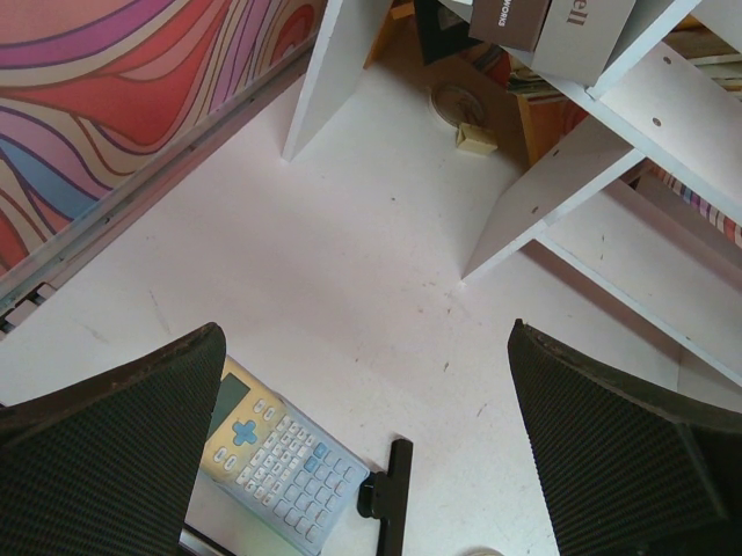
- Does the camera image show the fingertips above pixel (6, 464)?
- yep
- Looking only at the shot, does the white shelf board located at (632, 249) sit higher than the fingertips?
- yep
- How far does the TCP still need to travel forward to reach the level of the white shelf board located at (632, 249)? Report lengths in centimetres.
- 23.4 centimetres
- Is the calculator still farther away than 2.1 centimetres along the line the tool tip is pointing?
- yep
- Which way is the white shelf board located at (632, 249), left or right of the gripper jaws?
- right
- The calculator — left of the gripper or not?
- yep
